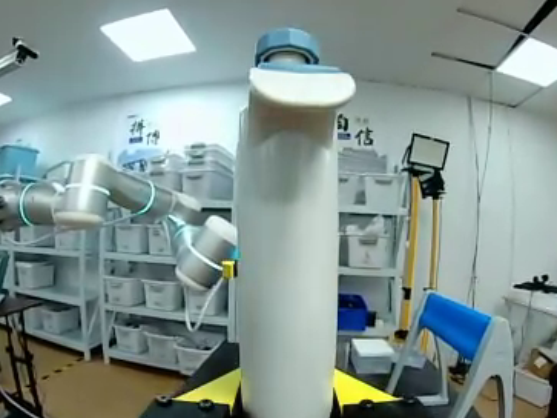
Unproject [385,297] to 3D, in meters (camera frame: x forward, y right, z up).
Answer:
(2.547, 0.907, -0.727)

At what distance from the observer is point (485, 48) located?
6.201ft

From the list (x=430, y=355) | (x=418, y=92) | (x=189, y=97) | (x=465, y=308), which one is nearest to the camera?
(x=465, y=308)

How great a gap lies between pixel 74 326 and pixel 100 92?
248.2 centimetres

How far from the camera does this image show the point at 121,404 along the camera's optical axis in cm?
165.3

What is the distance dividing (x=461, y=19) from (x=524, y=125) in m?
1.670

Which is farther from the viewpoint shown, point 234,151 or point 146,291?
point 234,151

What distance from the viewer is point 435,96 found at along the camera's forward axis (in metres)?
2.731

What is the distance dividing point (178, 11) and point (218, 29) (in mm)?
363

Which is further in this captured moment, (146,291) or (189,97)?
(189,97)

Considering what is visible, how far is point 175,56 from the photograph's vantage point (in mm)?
2508

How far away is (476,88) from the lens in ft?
8.259

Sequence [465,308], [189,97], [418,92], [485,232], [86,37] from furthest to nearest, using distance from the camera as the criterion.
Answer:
[189,97] > [418,92] > [485,232] > [86,37] > [465,308]

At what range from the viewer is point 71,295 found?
2441 mm

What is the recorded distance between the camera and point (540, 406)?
141.4 centimetres

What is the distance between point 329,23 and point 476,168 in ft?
5.999

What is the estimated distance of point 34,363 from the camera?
195.7cm

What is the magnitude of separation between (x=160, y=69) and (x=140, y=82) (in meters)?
0.354

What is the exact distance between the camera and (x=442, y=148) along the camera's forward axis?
1907mm

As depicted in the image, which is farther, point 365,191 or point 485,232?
point 485,232

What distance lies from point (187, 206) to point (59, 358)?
7.851 feet

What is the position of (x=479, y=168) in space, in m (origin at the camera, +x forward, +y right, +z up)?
(2.603, 1.864, 0.442)

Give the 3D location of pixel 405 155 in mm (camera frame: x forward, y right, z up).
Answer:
(1940, 803, 356)
